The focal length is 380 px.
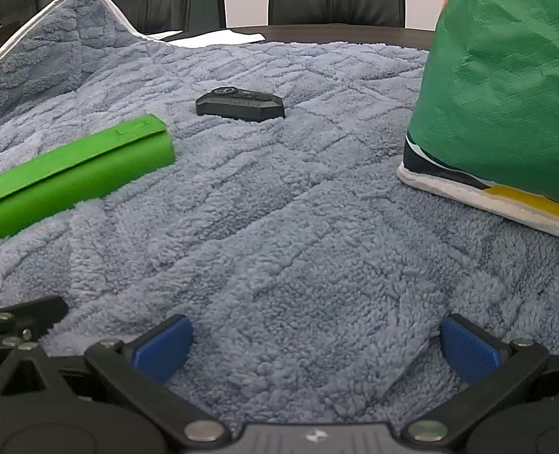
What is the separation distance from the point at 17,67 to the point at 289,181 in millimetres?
442

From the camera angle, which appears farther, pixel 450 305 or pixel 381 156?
pixel 381 156

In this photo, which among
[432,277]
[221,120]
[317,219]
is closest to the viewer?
[432,277]

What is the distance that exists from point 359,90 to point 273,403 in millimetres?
302

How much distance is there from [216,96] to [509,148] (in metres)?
0.237

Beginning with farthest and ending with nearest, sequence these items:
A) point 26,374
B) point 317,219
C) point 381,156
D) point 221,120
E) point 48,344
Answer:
point 221,120 → point 381,156 → point 317,219 → point 48,344 → point 26,374

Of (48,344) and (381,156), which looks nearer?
(48,344)

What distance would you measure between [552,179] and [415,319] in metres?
0.083

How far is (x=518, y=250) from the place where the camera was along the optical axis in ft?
0.498

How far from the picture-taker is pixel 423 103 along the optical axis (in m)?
0.177

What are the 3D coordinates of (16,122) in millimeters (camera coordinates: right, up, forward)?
(-316, 122, 360)

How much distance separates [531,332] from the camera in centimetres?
11.8

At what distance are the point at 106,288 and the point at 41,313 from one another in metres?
0.038

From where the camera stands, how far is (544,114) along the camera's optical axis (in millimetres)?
116

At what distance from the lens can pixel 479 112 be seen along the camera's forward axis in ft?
0.461

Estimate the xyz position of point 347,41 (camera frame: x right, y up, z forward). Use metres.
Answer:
(0.123, 0.353, 0.652)

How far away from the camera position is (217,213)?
0.194m

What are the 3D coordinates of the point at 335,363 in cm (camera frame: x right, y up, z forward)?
(1.8, -4.5, 12.0)

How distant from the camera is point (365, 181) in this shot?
0.673 feet

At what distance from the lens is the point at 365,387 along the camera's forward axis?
113mm

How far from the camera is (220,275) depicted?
0.512 ft

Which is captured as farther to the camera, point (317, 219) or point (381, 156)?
point (381, 156)
